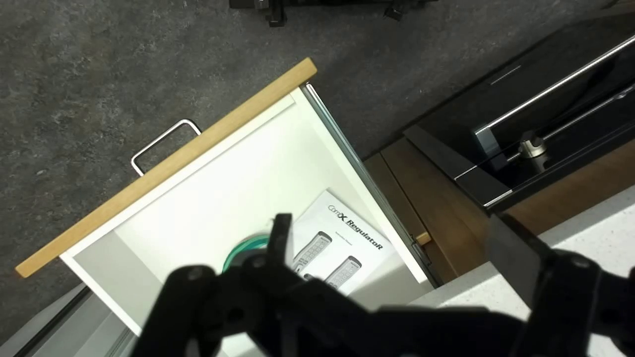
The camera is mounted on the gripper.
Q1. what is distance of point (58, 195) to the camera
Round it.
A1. The depth is 143 centimeters.

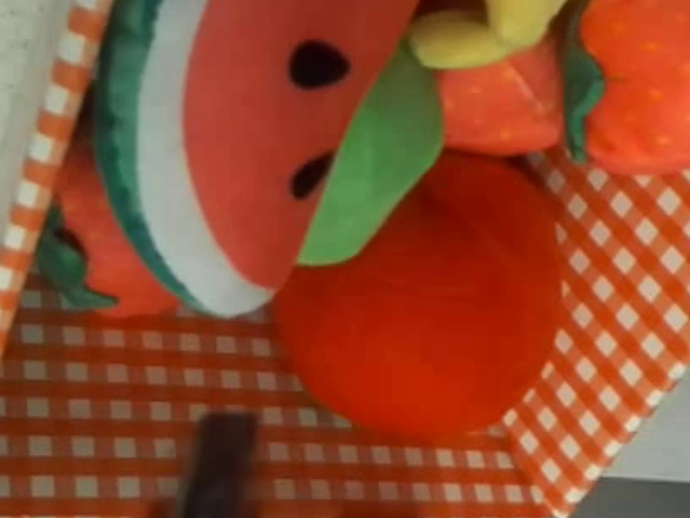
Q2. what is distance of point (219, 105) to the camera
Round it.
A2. The depth is 21 centimeters.

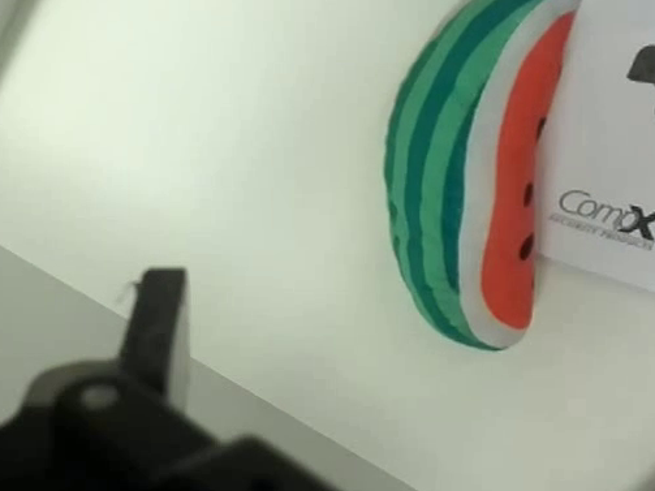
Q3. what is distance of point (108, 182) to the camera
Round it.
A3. The depth is 37 centimeters.

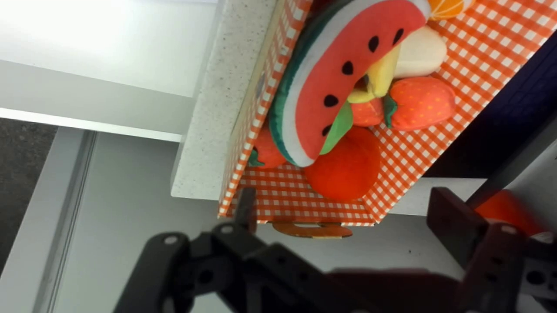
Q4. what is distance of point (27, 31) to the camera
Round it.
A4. The depth is 38 centimeters.

